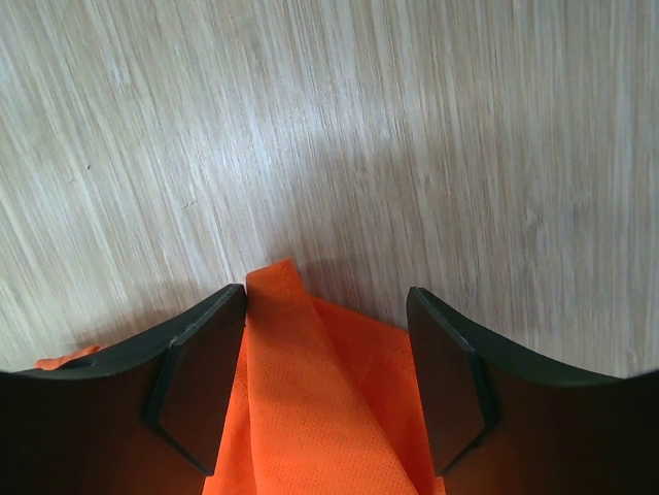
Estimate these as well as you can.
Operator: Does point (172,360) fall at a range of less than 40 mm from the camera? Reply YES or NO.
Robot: NO
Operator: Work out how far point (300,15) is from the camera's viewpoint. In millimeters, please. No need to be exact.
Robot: around 133 mm
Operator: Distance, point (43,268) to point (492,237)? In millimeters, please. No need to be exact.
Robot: around 197 mm
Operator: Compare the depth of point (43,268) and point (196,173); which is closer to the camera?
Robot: point (196,173)
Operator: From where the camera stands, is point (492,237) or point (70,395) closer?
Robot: point (70,395)
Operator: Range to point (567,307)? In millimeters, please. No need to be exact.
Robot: around 150 mm
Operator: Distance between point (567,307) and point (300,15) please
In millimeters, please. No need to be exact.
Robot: around 141 mm
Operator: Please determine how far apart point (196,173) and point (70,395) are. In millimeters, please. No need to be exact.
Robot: around 117 mm
